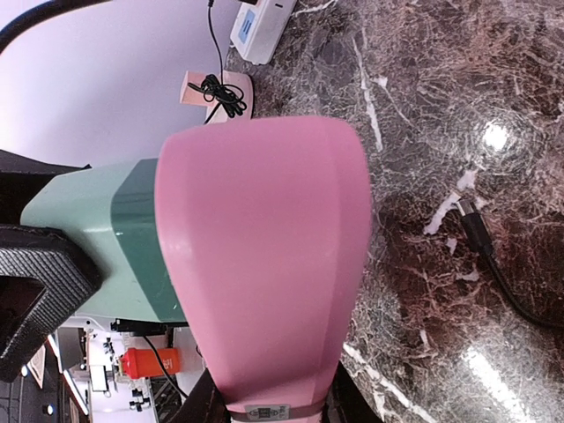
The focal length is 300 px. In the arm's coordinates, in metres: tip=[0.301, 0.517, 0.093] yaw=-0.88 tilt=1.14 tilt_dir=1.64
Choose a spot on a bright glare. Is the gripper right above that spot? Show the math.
Bright glare: pixel (496, 134)
Spot straight below the gripper: (416, 323)
Gap right in the image: about 0.048 m
Gap up in the image: about 0.083 m
Image right, in the arm's axes = (cos(yaw), sin(yaw)) = (cos(-0.88), sin(-0.88)) = (0.637, -0.771)
Image up, in the arm's axes = (-sin(yaw), cos(yaw)) = (0.771, 0.637)
Move = gap right * image right + gap up * image up = 0.048 * (0.637, -0.771) + 0.083 * (0.771, 0.637) = (0.095, 0.016) m
Target = tip + move = (0.301, 0.517) + (0.095, 0.016) = (0.396, 0.533) m
Length of the move = sqrt(0.095^2 + 0.016^2) = 0.096 m
Lined up (within 0.02 m)? 0.096 >= 0.02, so no
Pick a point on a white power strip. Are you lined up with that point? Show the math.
White power strip: pixel (261, 22)
Spot straight below the gripper: (416, 323)
Gap right in the image: about -0.117 m
Gap up in the image: about 0.249 m
Image right, in the arm's axes = (cos(yaw), sin(yaw)) = (cos(-0.88), sin(-0.88)) = (0.637, -0.771)
Image up, in the arm's axes = (-sin(yaw), cos(yaw)) = (0.771, 0.637)
Move = gap right * image right + gap up * image up = -0.117 * (0.637, -0.771) + 0.249 * (0.771, 0.637) = (0.117, 0.249) m
Target = tip + move = (0.301, 0.517) + (0.117, 0.249) = (0.418, 0.766) m
Length of the move = sqrt(0.117^2 + 0.249^2) = 0.275 m
Lined up (within 0.02 m)? 0.275 >= 0.02, so no
